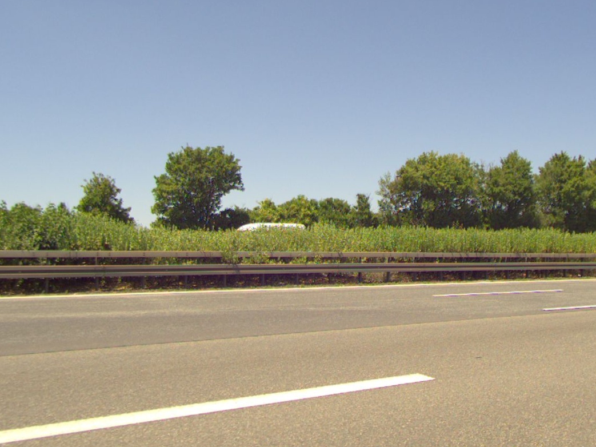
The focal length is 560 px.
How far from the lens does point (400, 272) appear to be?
23212 mm

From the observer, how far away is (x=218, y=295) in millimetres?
14832

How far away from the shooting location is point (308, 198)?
48.9 metres

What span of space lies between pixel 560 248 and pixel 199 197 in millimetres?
23584

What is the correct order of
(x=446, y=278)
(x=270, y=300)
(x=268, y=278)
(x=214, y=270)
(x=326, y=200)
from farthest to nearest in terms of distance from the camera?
1. (x=326, y=200)
2. (x=446, y=278)
3. (x=268, y=278)
4. (x=214, y=270)
5. (x=270, y=300)

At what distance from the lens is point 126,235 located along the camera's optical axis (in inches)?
670

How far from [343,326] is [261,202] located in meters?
36.0

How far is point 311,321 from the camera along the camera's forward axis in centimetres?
1043

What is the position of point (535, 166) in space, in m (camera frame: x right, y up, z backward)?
(28.88, 6.62, -68.28)

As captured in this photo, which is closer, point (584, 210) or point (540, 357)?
point (540, 357)

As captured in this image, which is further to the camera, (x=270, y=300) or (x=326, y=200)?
(x=326, y=200)

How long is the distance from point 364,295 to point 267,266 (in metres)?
4.52

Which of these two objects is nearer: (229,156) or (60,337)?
(60,337)

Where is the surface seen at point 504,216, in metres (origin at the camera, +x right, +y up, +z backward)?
(22.01, 0.70, -59.68)

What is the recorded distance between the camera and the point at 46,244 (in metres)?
16.0

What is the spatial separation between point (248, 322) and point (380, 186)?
43124 mm

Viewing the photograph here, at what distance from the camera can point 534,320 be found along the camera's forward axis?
10909 mm

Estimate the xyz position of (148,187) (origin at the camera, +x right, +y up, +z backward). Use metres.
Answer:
(-10.65, 2.43, -40.14)

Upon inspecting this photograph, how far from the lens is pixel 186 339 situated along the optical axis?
8339mm

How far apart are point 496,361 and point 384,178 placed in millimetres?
45257

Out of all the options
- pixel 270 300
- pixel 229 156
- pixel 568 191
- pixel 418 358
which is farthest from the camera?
pixel 568 191

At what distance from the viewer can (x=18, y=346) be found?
25.4 ft

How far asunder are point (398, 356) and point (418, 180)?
4754 centimetres
